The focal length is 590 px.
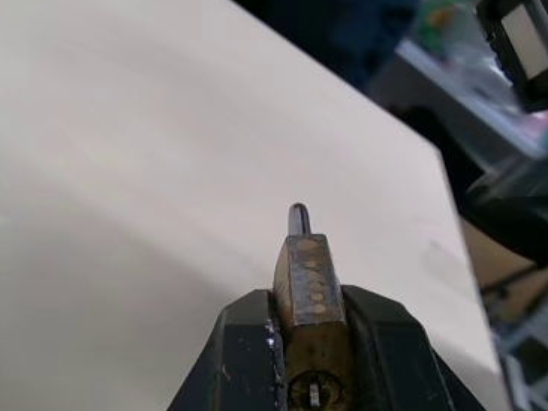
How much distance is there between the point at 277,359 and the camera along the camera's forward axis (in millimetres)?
75

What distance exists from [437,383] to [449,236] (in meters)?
0.43

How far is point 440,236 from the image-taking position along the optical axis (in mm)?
469

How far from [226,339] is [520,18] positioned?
0.11m

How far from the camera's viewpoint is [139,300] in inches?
8.64

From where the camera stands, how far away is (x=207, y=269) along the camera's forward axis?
0.849ft

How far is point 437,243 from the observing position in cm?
45.3

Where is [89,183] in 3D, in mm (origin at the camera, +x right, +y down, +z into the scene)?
(-80, -9, 254)

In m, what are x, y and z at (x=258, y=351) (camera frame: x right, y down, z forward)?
(-0.002, 0.019, 0.074)

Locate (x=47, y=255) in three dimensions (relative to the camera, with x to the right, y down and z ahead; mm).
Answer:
(-82, 18, 209)

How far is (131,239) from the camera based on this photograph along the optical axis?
24.4 cm

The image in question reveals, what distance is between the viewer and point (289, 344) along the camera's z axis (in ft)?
0.27

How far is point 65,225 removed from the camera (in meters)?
0.23

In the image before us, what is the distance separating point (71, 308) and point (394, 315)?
145mm

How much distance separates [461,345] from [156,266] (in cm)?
20.8

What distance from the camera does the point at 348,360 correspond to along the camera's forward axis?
82 millimetres

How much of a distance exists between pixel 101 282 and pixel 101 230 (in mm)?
29
